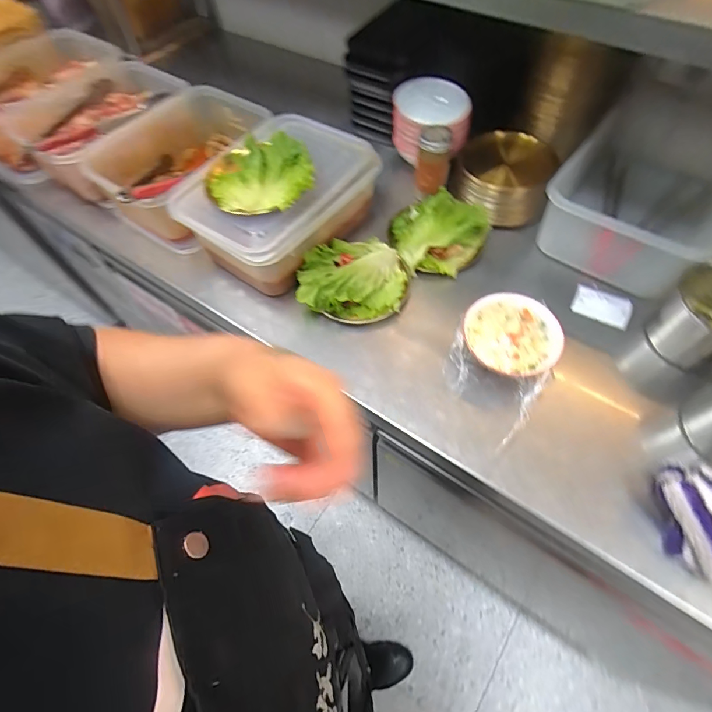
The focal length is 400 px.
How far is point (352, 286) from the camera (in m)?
0.628
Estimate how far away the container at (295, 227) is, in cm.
68.5
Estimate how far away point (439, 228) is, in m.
0.641
